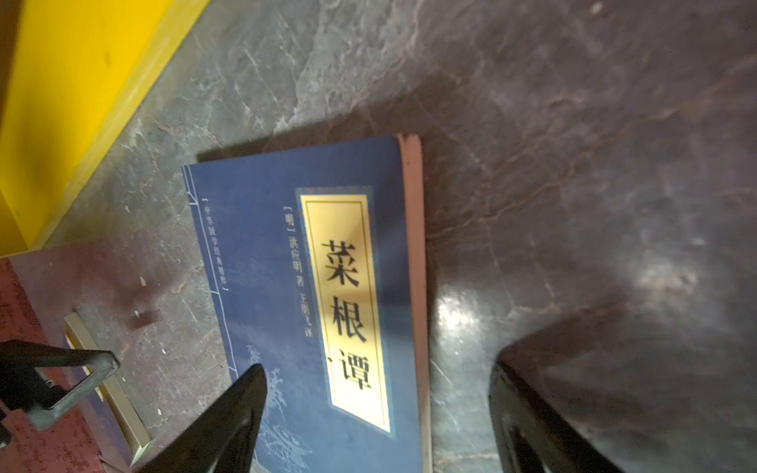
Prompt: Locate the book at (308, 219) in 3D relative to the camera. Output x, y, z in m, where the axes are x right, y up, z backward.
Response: [-0.024, 0.004, -0.099]

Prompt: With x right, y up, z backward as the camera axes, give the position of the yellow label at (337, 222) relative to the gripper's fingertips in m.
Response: [-0.011, 0.053, 0.002]

